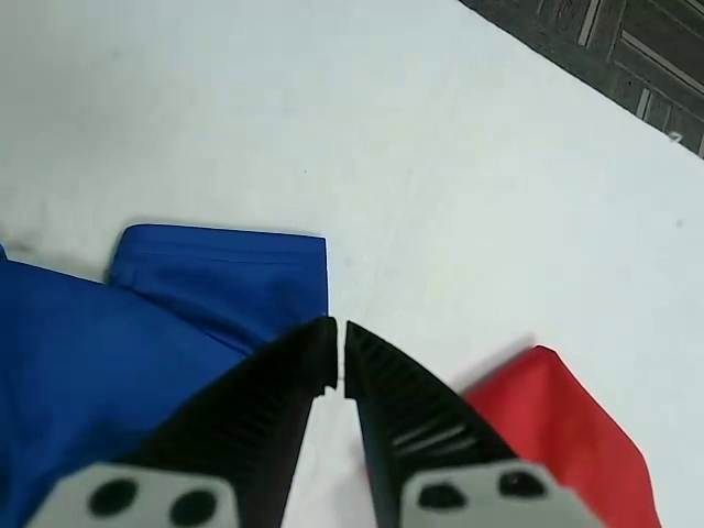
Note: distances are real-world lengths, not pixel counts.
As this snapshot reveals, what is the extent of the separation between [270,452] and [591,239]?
32.9 centimetres

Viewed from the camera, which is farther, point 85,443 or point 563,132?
point 563,132

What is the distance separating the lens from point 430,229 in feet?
1.047

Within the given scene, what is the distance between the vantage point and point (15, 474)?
0.237 metres

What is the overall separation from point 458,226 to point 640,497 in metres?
0.201

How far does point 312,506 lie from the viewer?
11.13 inches

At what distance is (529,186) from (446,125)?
7.3 cm

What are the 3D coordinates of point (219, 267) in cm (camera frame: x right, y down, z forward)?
(-7.9, 0.2, 27.3)

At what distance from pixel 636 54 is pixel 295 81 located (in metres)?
1.225

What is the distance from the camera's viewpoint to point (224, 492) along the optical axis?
2.90 inches

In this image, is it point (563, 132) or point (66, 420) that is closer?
point (66, 420)

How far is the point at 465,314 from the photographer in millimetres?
322

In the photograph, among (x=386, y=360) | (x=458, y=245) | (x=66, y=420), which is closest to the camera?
(x=386, y=360)

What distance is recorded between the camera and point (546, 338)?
340 mm

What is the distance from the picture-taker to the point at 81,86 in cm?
26.3

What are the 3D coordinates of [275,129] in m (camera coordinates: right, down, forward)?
(-0.051, -0.080, 0.293)

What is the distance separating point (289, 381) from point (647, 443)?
35.1cm

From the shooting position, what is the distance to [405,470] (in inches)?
3.22

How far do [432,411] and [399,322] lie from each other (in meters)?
0.211

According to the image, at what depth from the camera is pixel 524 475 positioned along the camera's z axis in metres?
0.078

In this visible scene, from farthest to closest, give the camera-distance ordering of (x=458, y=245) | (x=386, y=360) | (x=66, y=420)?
1. (x=458, y=245)
2. (x=66, y=420)
3. (x=386, y=360)

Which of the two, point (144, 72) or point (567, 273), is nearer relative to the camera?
point (144, 72)

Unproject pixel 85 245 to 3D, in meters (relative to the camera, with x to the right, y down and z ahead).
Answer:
(-0.144, -0.010, 0.258)
